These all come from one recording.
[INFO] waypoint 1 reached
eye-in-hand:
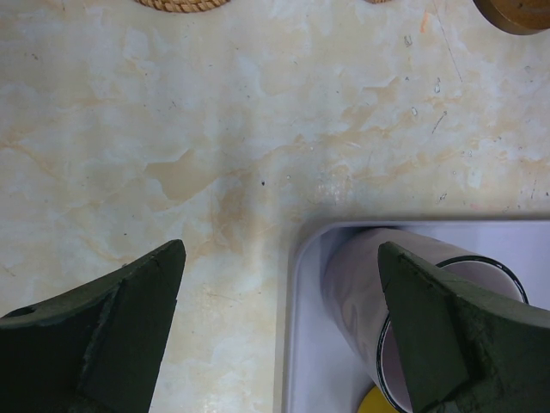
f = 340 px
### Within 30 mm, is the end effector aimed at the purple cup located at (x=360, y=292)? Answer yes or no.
no

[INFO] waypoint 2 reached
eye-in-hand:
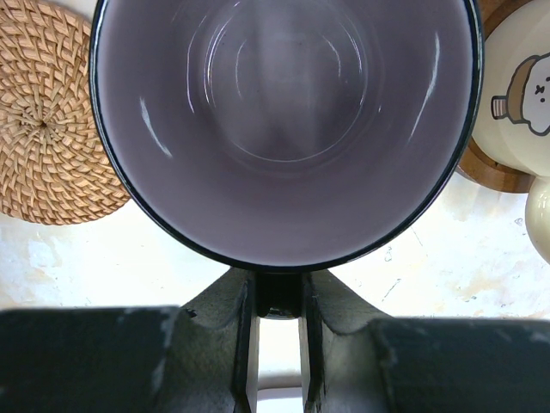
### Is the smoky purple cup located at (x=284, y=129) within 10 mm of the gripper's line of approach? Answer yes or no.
no

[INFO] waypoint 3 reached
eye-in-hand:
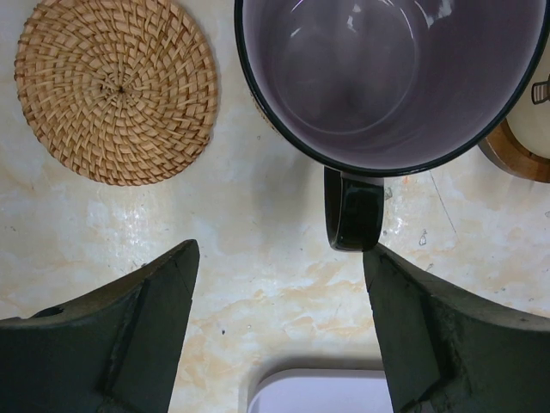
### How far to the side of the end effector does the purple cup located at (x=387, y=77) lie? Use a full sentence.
The sideways correction needed to align the end effector with the purple cup located at (x=387, y=77) is 50 mm to the right.

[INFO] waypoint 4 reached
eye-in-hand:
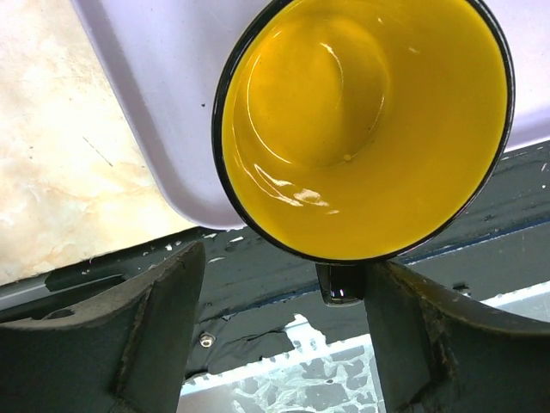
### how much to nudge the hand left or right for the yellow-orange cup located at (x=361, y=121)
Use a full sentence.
Relative to the jaws, the side-to-side position of the yellow-orange cup located at (x=361, y=121) is 39 mm to the right.

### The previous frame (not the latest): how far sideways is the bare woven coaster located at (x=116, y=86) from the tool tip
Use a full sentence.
The TCP must translate sideways to align with the bare woven coaster located at (x=116, y=86), by 89 mm to the left.

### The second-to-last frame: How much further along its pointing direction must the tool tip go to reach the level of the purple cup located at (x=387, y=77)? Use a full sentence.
Along the tool axis, the purple cup located at (x=387, y=77) sits beyond the tool tip by 71 mm.

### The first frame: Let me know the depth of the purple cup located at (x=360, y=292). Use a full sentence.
The purple cup located at (x=360, y=292) lies at roughly 182 mm from the camera.

